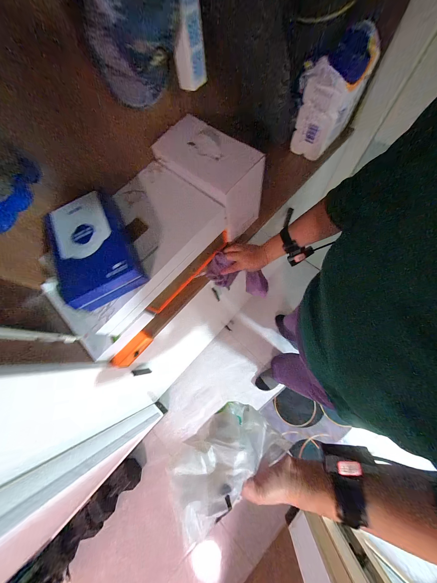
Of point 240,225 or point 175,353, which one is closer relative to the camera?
point 240,225

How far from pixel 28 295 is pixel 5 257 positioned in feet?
0.335

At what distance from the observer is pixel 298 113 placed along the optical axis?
22.43 inches

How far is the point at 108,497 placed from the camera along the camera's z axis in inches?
41.40

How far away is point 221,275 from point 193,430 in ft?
3.597

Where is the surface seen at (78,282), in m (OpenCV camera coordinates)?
(-0.269, -0.016, 0.373)

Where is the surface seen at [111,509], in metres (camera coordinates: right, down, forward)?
(-0.574, 1.165, 1.042)

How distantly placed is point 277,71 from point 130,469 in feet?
5.910

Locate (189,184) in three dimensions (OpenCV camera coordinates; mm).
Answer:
(-67, -251, 459)

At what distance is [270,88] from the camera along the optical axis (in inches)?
20.19

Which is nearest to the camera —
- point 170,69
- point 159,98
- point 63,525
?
point 170,69

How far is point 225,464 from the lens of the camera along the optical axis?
0.866 ft

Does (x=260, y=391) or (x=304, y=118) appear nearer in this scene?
(x=304, y=118)

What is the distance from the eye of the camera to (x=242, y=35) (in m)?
0.402

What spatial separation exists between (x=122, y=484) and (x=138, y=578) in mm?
428

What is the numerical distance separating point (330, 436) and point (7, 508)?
131.2 centimetres

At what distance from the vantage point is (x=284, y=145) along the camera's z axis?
2.124ft

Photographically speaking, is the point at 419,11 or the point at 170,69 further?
the point at 419,11

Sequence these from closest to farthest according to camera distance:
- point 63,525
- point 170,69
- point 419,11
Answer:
point 170,69, point 419,11, point 63,525

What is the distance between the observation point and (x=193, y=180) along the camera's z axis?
0.456 m

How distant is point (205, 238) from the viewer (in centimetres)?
44.9

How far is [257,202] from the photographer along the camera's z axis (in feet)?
1.668

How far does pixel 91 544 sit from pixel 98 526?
0.269 feet
